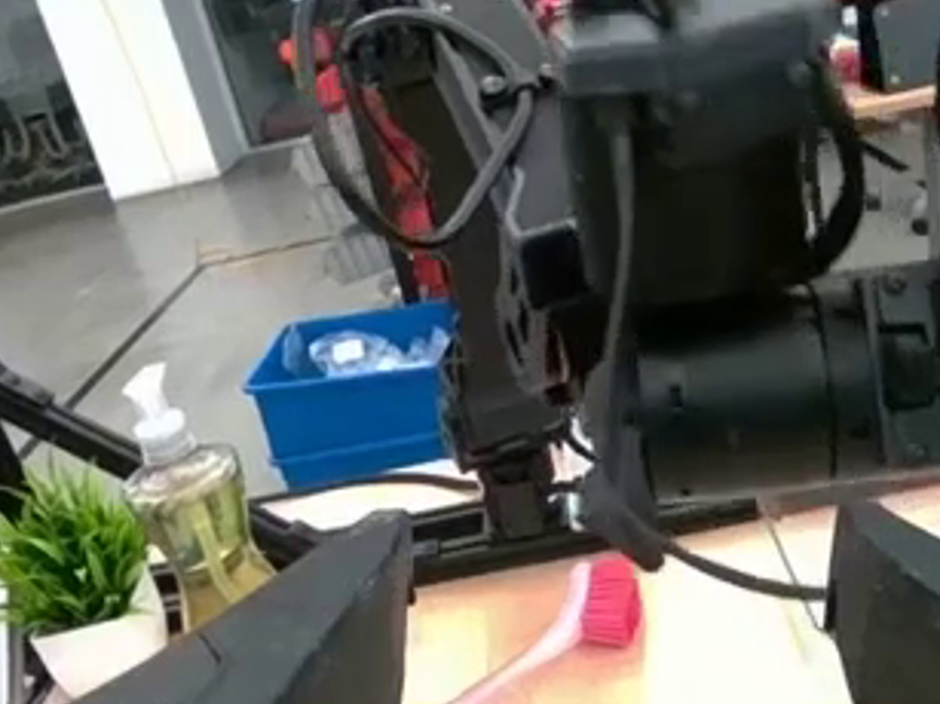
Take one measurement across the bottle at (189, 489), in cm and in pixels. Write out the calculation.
Real size: about 5.9 cm
Opposite edges: (137, 513), (240, 466)
Size in the image = sqrt((240 - 137)^2 + (513 - 466)^2) = 113 px
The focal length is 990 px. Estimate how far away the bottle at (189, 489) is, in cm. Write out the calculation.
Depth = focal length * real size / size in the image = 990 * 5.9 / 113 = 51.7 cm
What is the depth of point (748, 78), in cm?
21.2
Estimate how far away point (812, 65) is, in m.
0.22
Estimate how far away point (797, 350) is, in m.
0.24
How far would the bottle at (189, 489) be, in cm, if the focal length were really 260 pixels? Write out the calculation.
Depth = focal length * real size / size in the image = 260 * 5.9 / 113 = 13.6 cm
